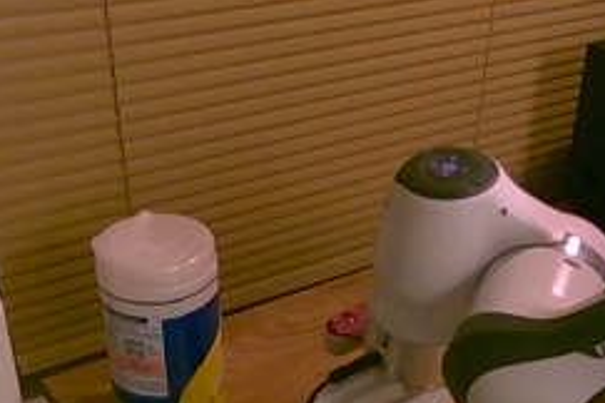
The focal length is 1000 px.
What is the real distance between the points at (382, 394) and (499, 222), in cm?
17.7
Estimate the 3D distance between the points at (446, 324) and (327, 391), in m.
0.10
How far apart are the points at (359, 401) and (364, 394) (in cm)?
0.7
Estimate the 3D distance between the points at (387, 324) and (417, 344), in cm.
2.7
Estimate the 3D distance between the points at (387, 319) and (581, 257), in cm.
15.4
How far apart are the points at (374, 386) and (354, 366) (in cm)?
2.4
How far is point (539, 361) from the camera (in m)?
0.61
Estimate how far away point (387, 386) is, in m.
0.77
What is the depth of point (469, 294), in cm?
71.2
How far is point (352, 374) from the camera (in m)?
0.75
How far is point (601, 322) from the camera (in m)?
0.59
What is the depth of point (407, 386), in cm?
78.7
